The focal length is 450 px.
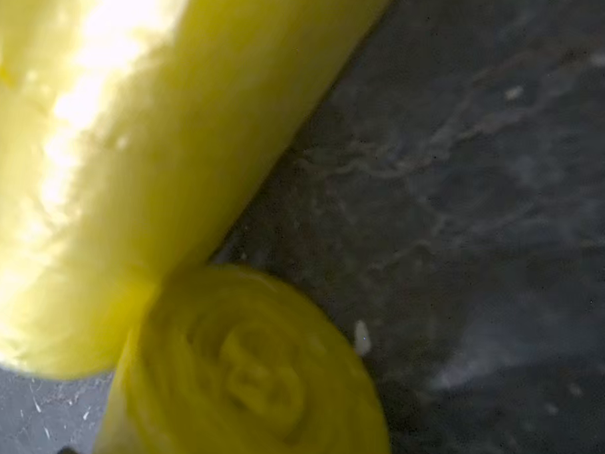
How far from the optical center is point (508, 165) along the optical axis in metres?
0.069

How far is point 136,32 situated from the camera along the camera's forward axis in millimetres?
43

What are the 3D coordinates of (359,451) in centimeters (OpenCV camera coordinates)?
(0.8, 3.2, 7.3)

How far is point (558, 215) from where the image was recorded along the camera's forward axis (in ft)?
0.223

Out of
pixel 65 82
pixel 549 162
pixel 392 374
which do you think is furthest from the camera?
pixel 392 374

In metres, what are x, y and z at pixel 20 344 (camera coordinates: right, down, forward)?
(-0.053, 0.021, 0.077)

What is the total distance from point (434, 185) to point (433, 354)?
2.8 centimetres

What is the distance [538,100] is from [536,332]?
1.22 inches

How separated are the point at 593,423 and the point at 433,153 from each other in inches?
1.64

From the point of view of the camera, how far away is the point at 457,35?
6.8 cm

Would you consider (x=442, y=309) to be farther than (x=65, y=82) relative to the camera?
Yes

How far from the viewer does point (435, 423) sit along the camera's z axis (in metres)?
0.086

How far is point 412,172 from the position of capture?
0.077 m

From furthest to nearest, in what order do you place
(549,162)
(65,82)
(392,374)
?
(392,374)
(549,162)
(65,82)

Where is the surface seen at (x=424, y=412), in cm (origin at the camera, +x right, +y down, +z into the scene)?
(2.1, 3.1, 8.7)

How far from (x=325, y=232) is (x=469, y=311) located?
0.027 meters

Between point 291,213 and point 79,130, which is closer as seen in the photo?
point 79,130

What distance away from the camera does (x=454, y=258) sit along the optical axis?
7.7cm

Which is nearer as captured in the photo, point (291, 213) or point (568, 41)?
point (568, 41)

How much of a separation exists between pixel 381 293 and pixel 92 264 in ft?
0.166

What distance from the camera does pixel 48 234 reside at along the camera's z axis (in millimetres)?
60

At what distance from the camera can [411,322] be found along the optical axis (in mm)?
84
